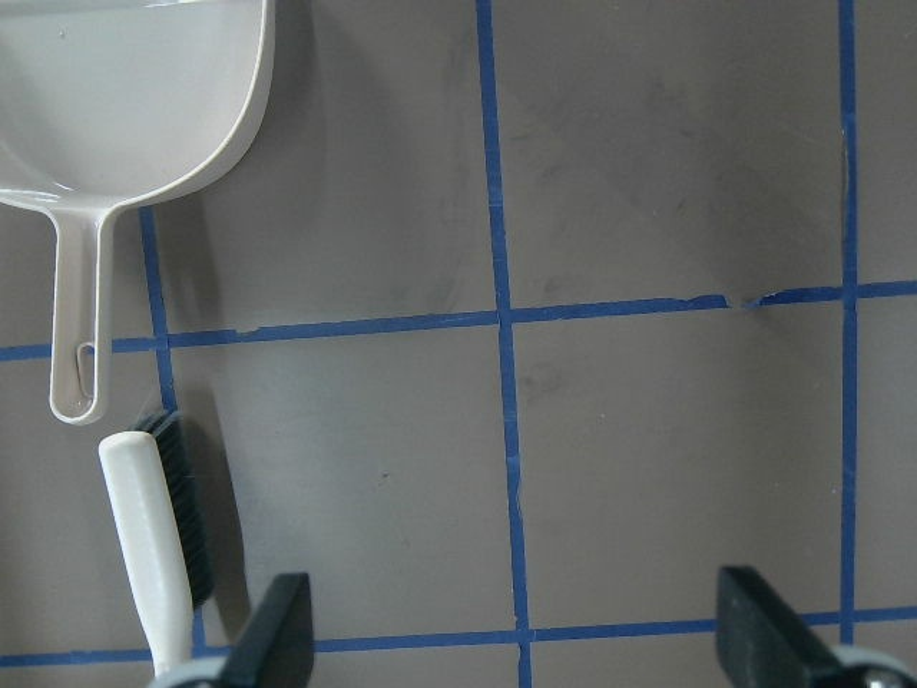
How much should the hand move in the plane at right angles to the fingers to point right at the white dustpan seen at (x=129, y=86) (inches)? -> left by 9.4 and up by 8.1
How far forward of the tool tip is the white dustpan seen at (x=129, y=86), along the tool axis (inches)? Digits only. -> 12.2
